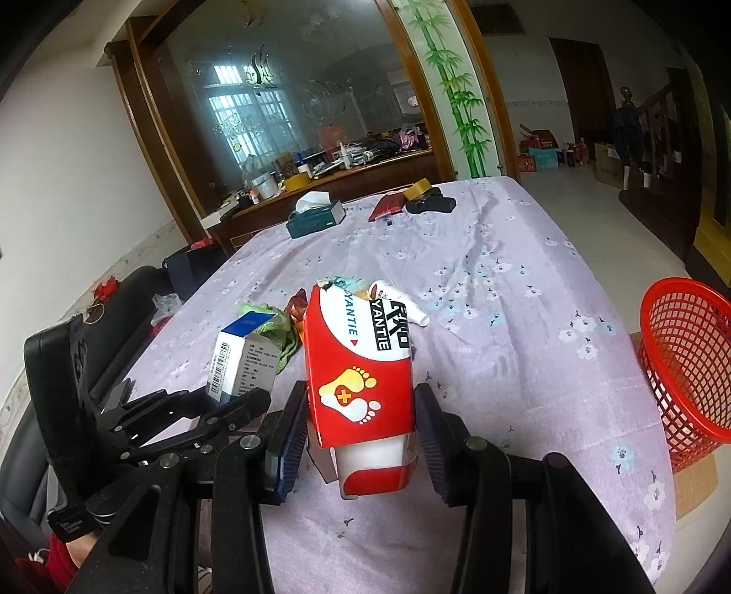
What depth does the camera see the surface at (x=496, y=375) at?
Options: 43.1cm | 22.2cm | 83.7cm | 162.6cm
22.2cm
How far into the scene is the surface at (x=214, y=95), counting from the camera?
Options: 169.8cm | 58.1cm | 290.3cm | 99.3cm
99.3cm
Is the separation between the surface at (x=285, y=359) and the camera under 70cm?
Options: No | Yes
Yes
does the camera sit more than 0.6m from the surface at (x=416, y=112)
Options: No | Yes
Yes
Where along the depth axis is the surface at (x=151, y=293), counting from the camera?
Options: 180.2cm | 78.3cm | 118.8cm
118.8cm
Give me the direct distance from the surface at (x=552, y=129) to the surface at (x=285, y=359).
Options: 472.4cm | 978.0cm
472.4cm
